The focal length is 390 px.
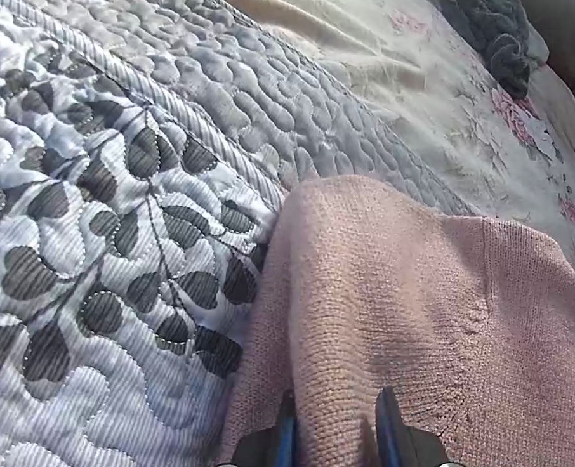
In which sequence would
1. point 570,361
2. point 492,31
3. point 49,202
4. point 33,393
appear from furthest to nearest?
1. point 492,31
2. point 570,361
3. point 49,202
4. point 33,393

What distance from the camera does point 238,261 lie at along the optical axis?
0.189m

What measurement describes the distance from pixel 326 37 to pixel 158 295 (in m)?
0.328

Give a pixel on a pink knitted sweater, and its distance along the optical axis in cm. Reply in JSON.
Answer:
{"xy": [421, 300], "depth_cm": 16.4}

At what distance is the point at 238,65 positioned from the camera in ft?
0.833

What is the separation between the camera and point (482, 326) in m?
0.169

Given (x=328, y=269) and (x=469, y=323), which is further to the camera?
(x=469, y=323)

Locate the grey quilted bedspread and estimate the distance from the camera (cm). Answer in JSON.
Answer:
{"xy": [21, 224], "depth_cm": 12.8}

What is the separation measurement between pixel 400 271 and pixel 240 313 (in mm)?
75

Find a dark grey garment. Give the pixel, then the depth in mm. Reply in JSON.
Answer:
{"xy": [471, 8], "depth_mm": 764}

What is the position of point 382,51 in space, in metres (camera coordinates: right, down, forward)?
(0.107, -0.228, 0.433)

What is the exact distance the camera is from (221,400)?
0.151 meters

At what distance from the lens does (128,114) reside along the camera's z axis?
0.611ft

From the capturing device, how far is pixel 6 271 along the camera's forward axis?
11.4 centimetres

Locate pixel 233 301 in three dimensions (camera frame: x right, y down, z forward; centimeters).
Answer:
(-2.5, 3.1, 17.7)

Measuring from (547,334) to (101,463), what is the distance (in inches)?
8.56

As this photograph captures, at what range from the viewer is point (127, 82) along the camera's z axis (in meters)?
0.196

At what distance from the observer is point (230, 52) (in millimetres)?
257

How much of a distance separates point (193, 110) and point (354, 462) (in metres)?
0.194

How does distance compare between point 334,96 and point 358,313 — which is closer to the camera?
point 358,313
